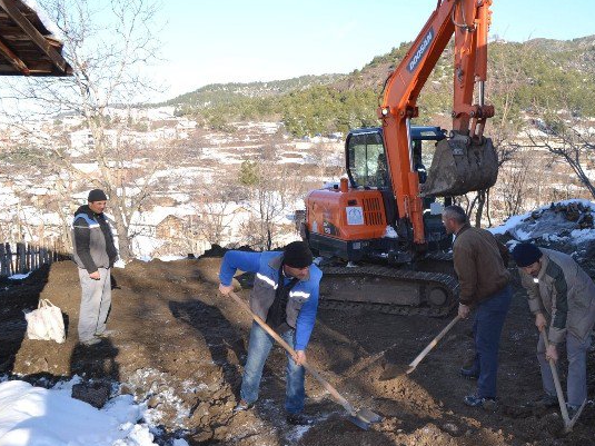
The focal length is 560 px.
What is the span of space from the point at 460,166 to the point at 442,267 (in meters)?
2.65

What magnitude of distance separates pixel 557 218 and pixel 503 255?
9.38 metres

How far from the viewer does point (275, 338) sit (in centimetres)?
464

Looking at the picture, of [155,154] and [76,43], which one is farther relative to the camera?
[155,154]

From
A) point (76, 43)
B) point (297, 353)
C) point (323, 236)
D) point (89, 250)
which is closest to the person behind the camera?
point (297, 353)

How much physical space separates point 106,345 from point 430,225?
471 centimetres

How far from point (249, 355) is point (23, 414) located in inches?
69.2

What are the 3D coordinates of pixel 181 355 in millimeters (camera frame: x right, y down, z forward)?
(-1311, 1502, 6424)

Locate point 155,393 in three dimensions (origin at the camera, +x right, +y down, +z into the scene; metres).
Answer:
(-1.40, 1.68, 5.60)

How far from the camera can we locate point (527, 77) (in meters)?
41.0

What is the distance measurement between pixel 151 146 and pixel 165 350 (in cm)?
1199

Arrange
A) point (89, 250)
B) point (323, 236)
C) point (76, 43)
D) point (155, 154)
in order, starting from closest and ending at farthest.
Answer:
point (89, 250)
point (323, 236)
point (76, 43)
point (155, 154)

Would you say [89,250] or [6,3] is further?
[89,250]

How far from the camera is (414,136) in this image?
813 cm

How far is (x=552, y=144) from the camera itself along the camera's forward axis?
37876 mm

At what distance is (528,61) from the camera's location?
4251cm

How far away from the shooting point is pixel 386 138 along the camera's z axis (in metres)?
8.14

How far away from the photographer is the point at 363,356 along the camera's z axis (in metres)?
6.49

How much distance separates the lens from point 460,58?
6.85 m

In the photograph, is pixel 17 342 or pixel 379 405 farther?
pixel 17 342

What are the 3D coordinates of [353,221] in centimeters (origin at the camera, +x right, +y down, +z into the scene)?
(84, -2, 836)

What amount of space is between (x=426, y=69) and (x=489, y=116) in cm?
161

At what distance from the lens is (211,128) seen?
2114 inches
